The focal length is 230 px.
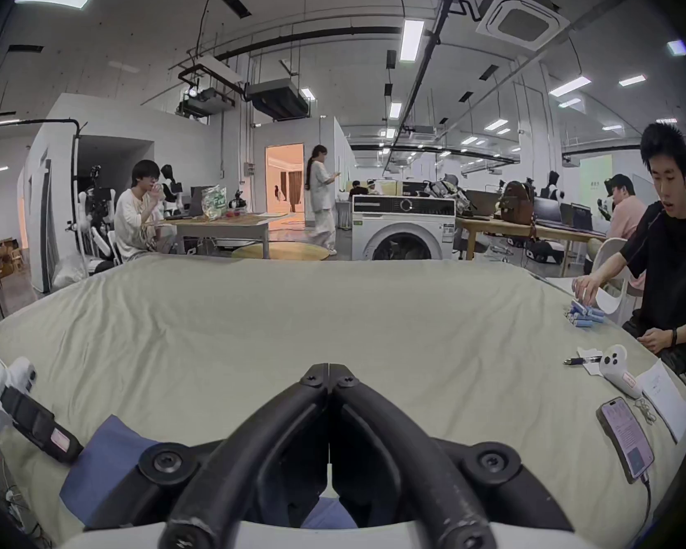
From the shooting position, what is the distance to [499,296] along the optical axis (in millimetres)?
593

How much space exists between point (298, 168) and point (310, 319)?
6557 mm

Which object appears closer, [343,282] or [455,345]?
[455,345]

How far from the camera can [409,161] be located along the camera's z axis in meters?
6.91

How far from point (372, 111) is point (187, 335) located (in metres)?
8.52

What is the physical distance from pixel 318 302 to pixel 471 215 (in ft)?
3.83

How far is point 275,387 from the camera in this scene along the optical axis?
0.987ft

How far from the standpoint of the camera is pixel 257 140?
554.3 centimetres

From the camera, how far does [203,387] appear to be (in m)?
0.28

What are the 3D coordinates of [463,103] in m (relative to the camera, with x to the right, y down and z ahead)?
(4.389, -5.963, 6.122)

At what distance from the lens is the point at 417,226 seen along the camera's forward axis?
1237 millimetres

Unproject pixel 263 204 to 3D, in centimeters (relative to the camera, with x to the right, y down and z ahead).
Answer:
(-223.1, -196.4, 615.3)

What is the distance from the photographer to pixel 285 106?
4.49 metres

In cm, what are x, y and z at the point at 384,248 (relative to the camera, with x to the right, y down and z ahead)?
(23.9, -14.8, 132.4)

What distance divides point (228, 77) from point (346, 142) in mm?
4425

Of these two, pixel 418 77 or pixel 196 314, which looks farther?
pixel 418 77

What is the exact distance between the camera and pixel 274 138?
5526 mm

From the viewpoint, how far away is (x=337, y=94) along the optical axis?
6.39 m

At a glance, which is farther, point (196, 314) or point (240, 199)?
point (240, 199)

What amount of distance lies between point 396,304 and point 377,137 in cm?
808.5

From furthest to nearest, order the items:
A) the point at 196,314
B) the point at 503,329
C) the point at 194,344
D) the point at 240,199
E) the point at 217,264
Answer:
1. the point at 240,199
2. the point at 217,264
3. the point at 196,314
4. the point at 503,329
5. the point at 194,344

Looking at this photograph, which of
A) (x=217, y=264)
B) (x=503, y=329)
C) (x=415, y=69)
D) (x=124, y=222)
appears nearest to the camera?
(x=503, y=329)

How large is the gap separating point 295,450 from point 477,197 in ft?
5.86
